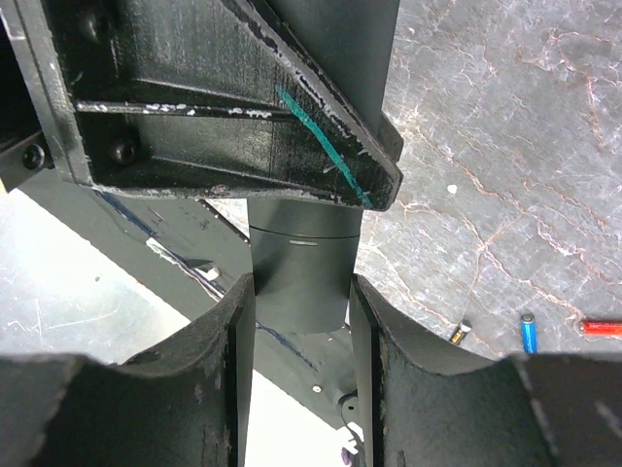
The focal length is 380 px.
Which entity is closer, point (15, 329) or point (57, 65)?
point (57, 65)

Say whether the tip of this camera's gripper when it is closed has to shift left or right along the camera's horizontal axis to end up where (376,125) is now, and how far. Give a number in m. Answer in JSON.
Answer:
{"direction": "right", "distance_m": 0.020}

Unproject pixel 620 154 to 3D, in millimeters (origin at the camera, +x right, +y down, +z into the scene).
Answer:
(209, -54, 253)

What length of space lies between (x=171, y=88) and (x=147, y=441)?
7.7cm

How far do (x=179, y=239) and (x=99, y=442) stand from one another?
1.051ft

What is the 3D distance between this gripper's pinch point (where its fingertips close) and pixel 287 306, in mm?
12

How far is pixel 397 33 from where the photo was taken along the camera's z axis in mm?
241

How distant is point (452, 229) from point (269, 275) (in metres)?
0.202

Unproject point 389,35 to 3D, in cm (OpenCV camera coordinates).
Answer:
(1.9, -4.6, 8.7)

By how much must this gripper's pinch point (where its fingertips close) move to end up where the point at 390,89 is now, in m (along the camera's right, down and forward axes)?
(0.057, -0.116, 0.107)

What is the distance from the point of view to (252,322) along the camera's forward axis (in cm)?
9.8

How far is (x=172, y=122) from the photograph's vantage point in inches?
3.86

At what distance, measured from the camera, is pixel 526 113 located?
250 millimetres

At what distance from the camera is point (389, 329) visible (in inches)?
3.53

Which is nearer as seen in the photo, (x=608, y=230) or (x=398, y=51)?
(x=398, y=51)

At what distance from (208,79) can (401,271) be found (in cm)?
26.2

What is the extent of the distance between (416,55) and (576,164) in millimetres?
135

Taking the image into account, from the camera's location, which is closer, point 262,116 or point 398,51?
point 262,116

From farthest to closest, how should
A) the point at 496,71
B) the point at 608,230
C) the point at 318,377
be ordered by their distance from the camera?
the point at 318,377, the point at 608,230, the point at 496,71

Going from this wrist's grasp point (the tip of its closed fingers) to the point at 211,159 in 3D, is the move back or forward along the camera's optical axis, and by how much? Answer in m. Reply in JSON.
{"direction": "back", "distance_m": 0.046}

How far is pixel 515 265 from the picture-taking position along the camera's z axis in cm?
30.2

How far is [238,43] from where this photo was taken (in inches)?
3.28

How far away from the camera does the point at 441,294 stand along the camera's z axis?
32.5cm

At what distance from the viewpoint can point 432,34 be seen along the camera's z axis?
0.780 ft

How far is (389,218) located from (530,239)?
109 millimetres

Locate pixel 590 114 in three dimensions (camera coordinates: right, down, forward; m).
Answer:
(0.183, -0.078, 0.245)

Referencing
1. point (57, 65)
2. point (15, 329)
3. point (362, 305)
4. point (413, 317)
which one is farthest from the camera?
point (15, 329)
